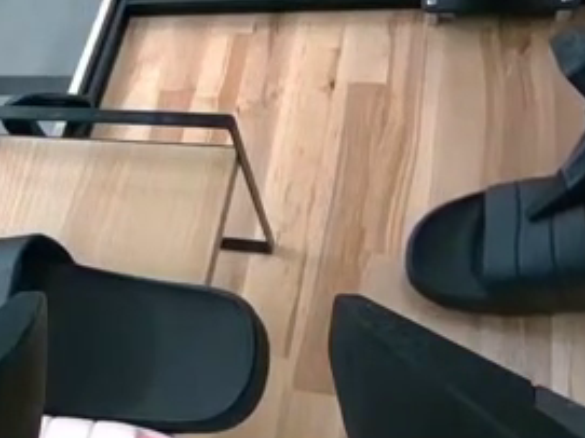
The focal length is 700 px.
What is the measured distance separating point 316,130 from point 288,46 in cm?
10.9

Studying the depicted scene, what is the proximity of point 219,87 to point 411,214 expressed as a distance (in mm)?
229

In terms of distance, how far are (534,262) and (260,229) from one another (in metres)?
0.211

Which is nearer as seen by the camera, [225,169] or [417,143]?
[225,169]

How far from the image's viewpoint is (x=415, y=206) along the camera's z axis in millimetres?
606

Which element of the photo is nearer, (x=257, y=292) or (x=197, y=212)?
(x=197, y=212)

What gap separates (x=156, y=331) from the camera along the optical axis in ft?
1.253

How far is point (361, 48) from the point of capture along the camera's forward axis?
0.693m

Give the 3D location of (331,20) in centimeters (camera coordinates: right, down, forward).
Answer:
(3.5, -19.7, 71.6)

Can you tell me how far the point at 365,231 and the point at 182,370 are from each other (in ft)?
0.871

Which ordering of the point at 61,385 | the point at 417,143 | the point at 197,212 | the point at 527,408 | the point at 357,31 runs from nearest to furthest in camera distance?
the point at 527,408 < the point at 61,385 < the point at 197,212 < the point at 417,143 < the point at 357,31

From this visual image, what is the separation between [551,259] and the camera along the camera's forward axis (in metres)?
0.519

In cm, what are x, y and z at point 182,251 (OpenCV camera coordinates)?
(-7.0, 2.1, 43.9)

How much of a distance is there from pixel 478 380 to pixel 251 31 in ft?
2.230

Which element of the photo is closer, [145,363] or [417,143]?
[145,363]

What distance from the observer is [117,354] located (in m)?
0.376

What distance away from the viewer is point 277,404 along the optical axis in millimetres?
538

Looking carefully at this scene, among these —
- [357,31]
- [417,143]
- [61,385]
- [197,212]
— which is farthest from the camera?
[357,31]

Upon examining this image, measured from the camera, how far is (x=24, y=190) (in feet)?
1.569

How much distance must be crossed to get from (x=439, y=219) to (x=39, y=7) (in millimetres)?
1879

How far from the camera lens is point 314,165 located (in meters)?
0.637

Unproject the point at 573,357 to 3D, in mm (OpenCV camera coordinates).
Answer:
(188, 95, 535)

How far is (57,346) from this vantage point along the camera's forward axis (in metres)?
0.379
